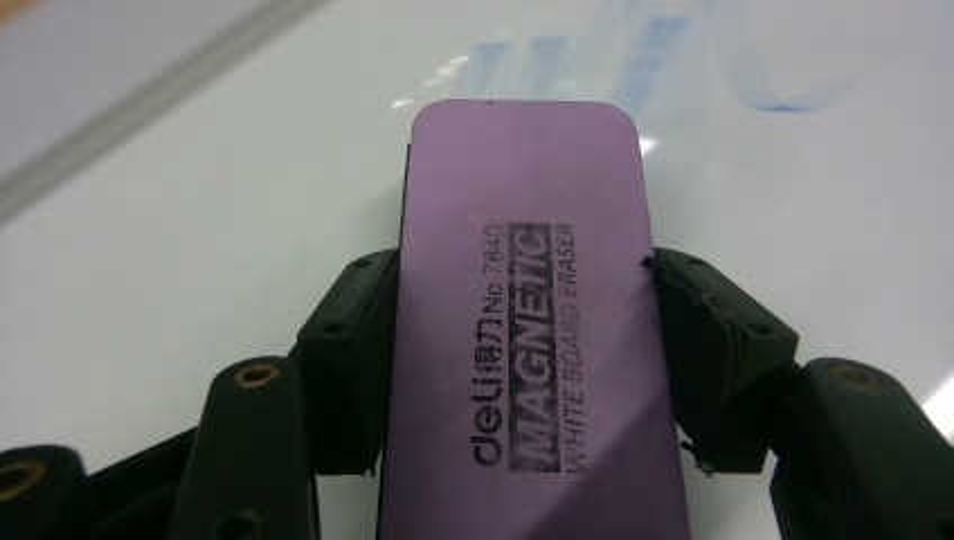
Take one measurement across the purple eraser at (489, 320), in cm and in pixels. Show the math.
Physical size ≈ 4.5 cm
Opposite edges: (397, 320), (658, 320)
Apparent size = 658 - 397 = 261 px
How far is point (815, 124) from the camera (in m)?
0.133
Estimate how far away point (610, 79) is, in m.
0.147
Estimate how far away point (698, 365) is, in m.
0.073
